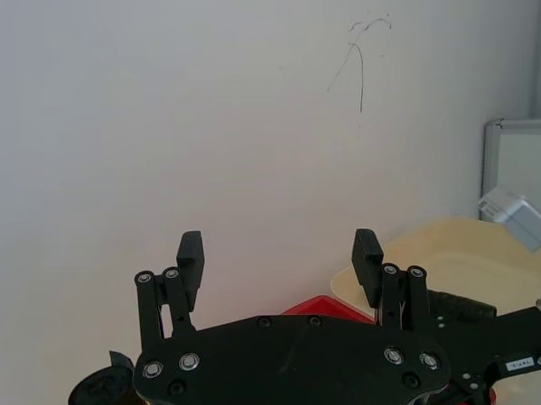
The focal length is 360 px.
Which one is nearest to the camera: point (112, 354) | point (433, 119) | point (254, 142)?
point (112, 354)

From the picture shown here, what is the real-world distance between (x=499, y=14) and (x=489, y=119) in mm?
226

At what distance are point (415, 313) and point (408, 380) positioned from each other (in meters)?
0.044

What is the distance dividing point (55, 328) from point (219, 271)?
0.203 meters

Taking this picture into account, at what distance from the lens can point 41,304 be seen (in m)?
0.385

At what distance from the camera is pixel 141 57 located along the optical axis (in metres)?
0.400

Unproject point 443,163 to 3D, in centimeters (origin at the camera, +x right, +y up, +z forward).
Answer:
(37.3, 8.4, 76.3)

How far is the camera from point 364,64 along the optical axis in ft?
1.938

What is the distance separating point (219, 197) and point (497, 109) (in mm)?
754

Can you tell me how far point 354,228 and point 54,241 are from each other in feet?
1.514

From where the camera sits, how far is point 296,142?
53.9 cm

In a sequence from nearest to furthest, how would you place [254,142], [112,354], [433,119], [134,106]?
[112,354]
[134,106]
[254,142]
[433,119]

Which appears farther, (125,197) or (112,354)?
(125,197)

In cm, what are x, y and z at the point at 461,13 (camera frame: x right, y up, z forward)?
(38.2, 38.1, 71.1)

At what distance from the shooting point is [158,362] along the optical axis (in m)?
0.101

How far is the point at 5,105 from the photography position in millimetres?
341

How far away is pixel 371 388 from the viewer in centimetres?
9.1

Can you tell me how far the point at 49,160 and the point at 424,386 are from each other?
396mm

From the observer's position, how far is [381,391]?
0.090 metres

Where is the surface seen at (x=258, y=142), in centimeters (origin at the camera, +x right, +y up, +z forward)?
(-1.6, 8.3, 50.3)

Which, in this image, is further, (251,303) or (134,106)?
(251,303)

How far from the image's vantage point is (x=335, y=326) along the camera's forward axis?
10.9 centimetres

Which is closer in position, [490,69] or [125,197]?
[125,197]
